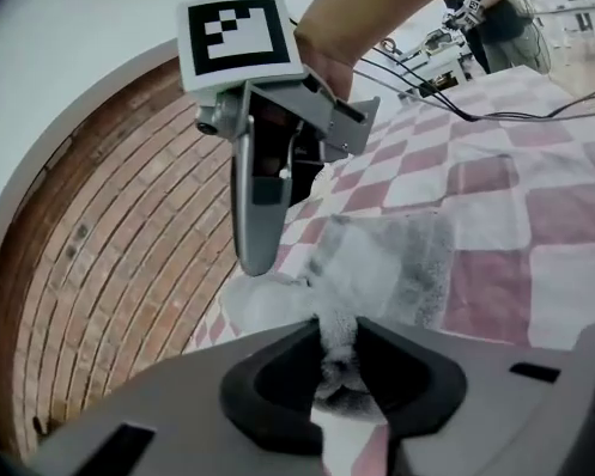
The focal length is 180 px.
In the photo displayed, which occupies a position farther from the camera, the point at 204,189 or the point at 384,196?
the point at 204,189

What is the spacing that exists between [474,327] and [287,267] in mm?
290

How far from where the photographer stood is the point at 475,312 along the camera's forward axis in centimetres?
8.6

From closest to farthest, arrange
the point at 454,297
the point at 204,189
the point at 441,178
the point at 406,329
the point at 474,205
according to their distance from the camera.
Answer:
the point at 406,329 → the point at 454,297 → the point at 474,205 → the point at 441,178 → the point at 204,189

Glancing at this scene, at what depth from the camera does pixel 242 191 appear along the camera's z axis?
109mm

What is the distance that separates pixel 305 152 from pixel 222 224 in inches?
20.31

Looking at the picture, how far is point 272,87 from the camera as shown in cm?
8.3

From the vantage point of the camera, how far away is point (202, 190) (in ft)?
1.822

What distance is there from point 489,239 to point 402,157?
0.234m

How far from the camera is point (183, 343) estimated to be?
50.8 centimetres

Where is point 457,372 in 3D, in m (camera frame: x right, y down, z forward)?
(0.047, 0.044, 0.035)

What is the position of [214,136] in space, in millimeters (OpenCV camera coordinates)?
(-297, -341, 564)

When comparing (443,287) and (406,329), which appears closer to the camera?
(406,329)

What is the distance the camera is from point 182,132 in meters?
0.510

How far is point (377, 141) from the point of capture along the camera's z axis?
0.403 metres

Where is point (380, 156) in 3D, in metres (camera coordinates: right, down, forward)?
(0.176, -0.181, 0.343)

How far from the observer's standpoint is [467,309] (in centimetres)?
9.3

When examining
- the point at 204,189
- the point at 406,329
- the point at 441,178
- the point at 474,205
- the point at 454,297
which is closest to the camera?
the point at 406,329

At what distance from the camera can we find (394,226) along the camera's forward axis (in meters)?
0.198

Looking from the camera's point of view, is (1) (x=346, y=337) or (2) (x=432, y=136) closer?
(1) (x=346, y=337)

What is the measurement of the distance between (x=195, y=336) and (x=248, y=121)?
61.0 centimetres

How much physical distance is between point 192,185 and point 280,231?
542 mm
